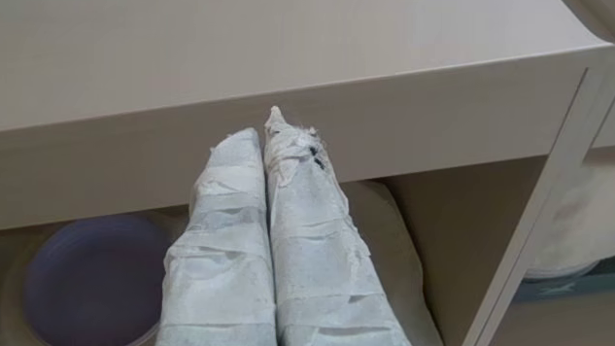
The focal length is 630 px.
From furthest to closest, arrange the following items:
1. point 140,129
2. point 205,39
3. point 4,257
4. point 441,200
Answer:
point 4,257 > point 441,200 > point 205,39 > point 140,129

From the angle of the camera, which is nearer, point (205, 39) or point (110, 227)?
point (205, 39)

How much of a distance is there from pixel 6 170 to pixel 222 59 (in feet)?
0.470

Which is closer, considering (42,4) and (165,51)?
(165,51)

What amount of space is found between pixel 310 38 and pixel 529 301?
562 millimetres

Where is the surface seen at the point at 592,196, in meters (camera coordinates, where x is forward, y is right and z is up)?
(0.685, 0.284, -0.025)

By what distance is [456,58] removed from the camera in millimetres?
367

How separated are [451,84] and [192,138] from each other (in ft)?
0.494

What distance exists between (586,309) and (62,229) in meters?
0.650

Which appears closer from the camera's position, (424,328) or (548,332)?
(424,328)

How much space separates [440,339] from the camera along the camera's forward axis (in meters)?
0.723

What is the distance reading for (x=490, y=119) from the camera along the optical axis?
0.409 metres

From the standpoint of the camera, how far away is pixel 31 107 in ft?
1.105

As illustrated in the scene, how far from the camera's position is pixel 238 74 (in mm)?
357

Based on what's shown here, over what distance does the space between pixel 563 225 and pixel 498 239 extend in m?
0.183

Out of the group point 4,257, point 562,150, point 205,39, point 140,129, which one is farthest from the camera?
point 4,257

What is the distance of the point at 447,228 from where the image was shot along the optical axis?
66.3 centimetres

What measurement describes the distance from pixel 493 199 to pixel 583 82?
17.3 cm

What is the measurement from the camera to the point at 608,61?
1.287 feet

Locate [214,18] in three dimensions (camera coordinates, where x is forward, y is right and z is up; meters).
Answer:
(0.393, -0.060, 0.098)

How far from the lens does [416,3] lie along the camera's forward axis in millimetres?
404

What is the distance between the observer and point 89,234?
29.49 inches

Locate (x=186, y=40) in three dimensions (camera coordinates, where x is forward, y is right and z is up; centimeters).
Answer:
(37.8, -7.6, 8.2)
